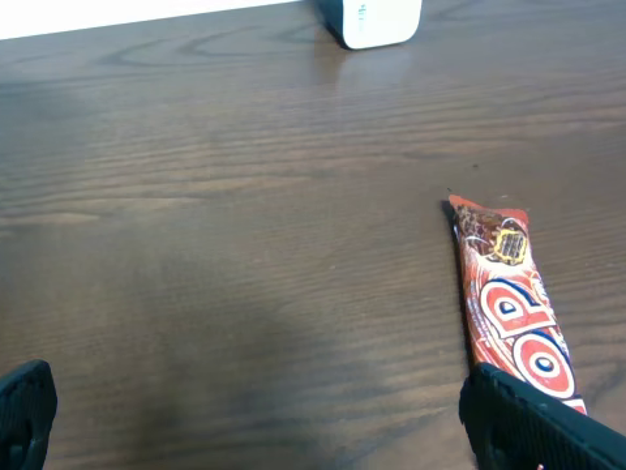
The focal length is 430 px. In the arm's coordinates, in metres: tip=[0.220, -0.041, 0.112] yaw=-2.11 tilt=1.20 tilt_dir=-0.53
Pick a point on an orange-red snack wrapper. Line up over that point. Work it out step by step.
Orange-red snack wrapper: pixel (514, 328)
Spot straight below the gripper: below the image
Gap right in the image ≈ 0.133 m
Gap up in the image ≈ 0.072 m
Image right, in the arm's axes = (cos(yaw), sin(yaw)) = (cos(-2.11), sin(-2.11)) = (-0.513, -0.858)
Image up, in the arm's axes = (-sin(yaw), cos(yaw)) = (0.858, -0.513)
Move = gap right × image right + gap up × image up = 0.133 × (-0.513, -0.858) + 0.072 × (0.858, -0.513) = (-0.006, -0.151) m
Goal = tip + move = (0.220, -0.041) + (-0.006, -0.151) = (0.214, -0.192) m
Length of the move = √((-0.006)² + (-0.151)²) = 0.151 m
Lined up before moving (within 0.02 m)? 0.151 ≥ 0.02, so no
